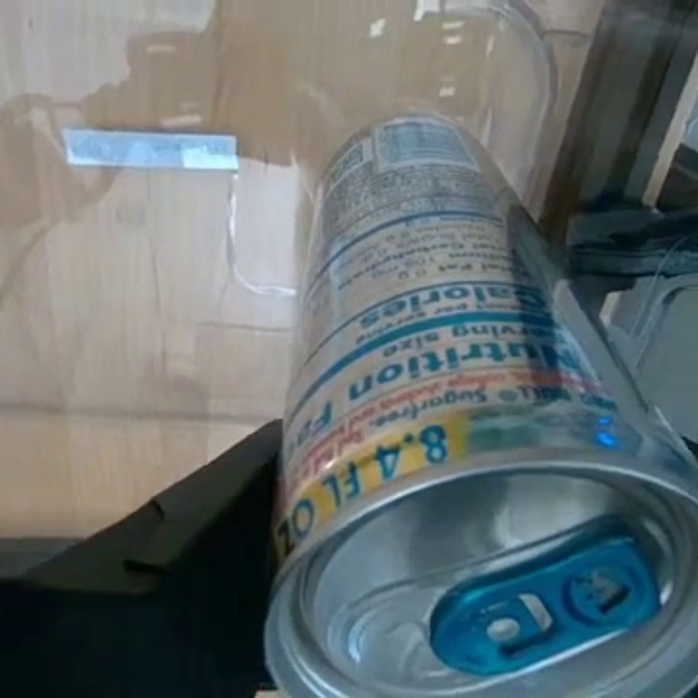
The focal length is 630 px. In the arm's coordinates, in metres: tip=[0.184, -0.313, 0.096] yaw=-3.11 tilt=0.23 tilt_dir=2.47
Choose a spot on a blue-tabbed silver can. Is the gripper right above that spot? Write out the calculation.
Blue-tabbed silver can: at (452, 446)
Spot straight below the gripper: (451, 457)
Error right in the image ≈ -0.009 m
Error up in the image ≈ 0.026 m
Image right, in the arm's axes = (cos(yaw), sin(yaw)) = (cos(-3.11), sin(-3.11)) = (-1.000, -0.032)
Image up, in the arm's axes = (-sin(yaw), cos(yaw)) = (0.032, -1.000)
Move = error right × image right + error up × image up = -0.009 × (-1.000, -0.032) + 0.026 × (0.032, -1.000) = (0.010, -0.026) m
New position = tip + move = (0.184, -0.313) + (0.010, -0.026) = (0.194, -0.339) m
Length of the move = √(0.010² + (-0.026)²) = 0.028 m
Lined up (within 0.02 m)? 0.028 ≥ 0.02, so no
